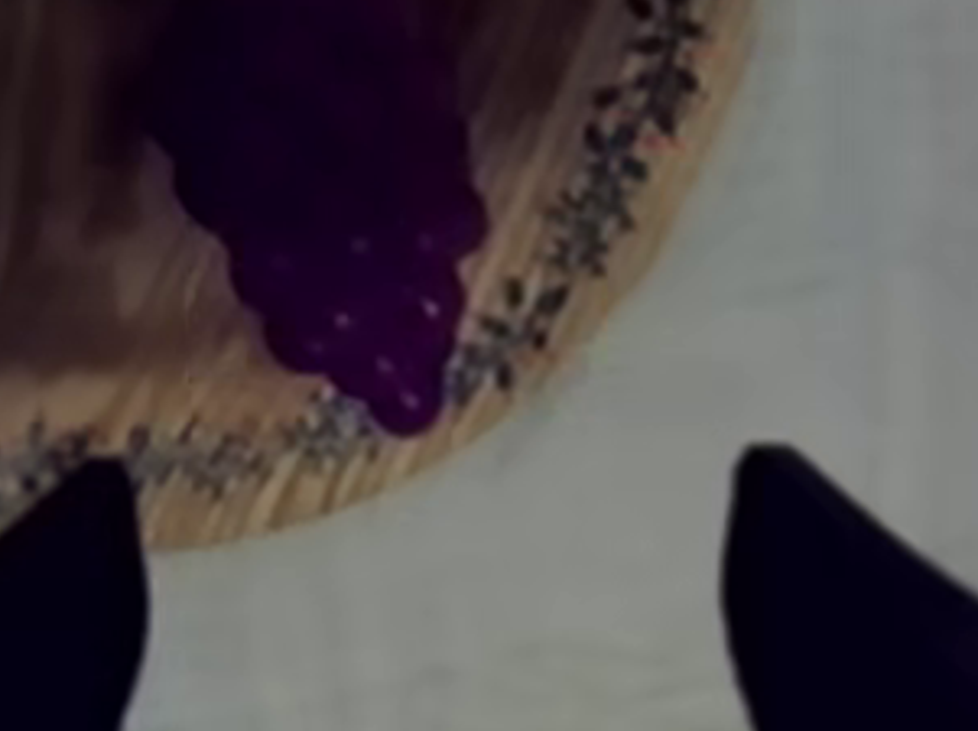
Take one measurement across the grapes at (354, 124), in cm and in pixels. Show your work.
Real span ≈ 5.7 cm
Opposite edges: (191, 216), (446, 73)
Span in the image = √((446 − 191)² + (216 − 73)²) = 292 px
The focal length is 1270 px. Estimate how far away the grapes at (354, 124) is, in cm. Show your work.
Depth = focal length × real span ÷ span in the image = 1270 × 5.7 ÷ 292 = 24.8 cm
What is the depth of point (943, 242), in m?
0.334
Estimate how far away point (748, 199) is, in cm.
31.5
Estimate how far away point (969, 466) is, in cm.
35.9
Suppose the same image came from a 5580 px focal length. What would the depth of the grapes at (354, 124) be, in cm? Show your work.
Depth = focal length × real span ÷ span in the image = 5580 × 5.7 ÷ 292 = 108.9 cm
